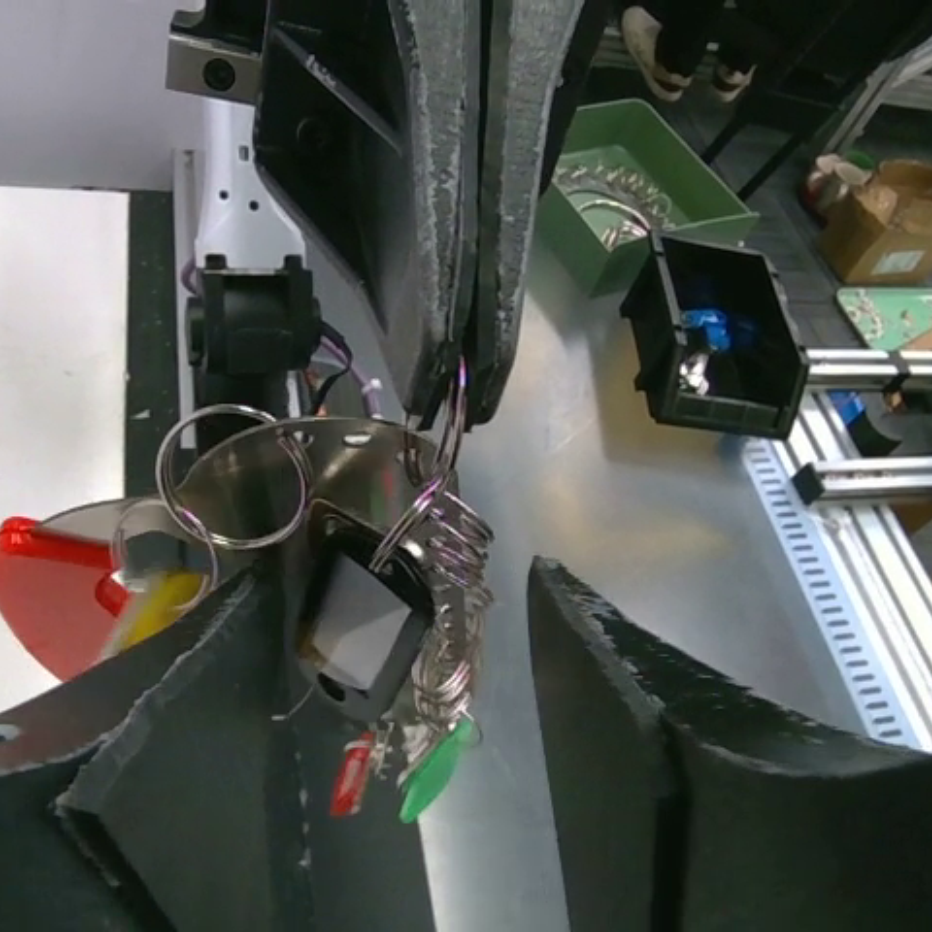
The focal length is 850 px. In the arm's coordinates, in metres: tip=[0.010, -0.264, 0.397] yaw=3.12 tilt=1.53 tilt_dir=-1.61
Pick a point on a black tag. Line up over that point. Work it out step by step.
Black tag: pixel (366, 618)
Where the gripper would land: (409, 577)
Gap right in the image ≈ -0.009 m
Gap up in the image ≈ -0.013 m
Image right, in the arm's axes = (cos(yaw), sin(yaw)) = (cos(3.12), sin(3.12)) = (-1.000, 0.022)
Image up, in the arm's axes = (-sin(yaw), cos(yaw)) = (-0.022, -1.000)
Move = gap right * image right + gap up * image up = -0.009 * (-1.000, 0.022) + (-0.013) * (-0.022, -1.000) = (0.009, 0.013) m
Target = tip + move = (0.010, -0.264) + (0.009, 0.013) = (0.019, -0.251) m
Distance to move = sqrt(0.009^2 + 0.013^2) = 0.016 m
Lined up to begin with (within 0.02 m)? 0.016 < 0.02, so yes
